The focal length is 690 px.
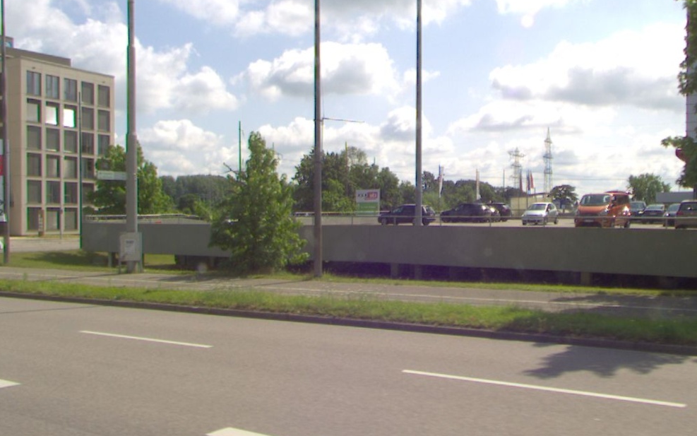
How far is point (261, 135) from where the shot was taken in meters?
21.7

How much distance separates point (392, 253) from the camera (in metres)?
23.9

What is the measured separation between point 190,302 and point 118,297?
2280mm

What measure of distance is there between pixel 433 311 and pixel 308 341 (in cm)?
253

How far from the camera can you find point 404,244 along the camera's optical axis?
77.4ft

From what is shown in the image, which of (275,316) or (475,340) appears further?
(275,316)

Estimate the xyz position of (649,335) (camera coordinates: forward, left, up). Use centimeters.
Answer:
(879, -397, -148)

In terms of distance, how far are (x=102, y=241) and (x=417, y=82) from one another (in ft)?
57.3

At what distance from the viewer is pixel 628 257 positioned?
19.2 m

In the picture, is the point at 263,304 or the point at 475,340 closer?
the point at 475,340

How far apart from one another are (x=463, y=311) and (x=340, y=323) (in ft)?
6.81

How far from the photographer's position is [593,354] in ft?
28.0

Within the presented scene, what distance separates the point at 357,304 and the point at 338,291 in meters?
3.23

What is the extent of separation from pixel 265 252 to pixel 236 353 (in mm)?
11756

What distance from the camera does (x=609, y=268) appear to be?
19501mm

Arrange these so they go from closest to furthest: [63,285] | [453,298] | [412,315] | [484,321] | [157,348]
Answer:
[157,348] → [484,321] → [412,315] → [453,298] → [63,285]

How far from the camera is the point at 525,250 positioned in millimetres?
21028

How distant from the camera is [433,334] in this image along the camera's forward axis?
10.4 metres

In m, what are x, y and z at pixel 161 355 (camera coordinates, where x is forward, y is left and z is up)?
(8.90, 2.31, -1.65)

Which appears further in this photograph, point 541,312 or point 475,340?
point 541,312

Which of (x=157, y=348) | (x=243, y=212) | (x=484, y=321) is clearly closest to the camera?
(x=157, y=348)

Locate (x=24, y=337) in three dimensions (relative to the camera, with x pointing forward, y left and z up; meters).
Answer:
(10.62, 4.69, -1.68)

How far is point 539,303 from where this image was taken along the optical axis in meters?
12.7
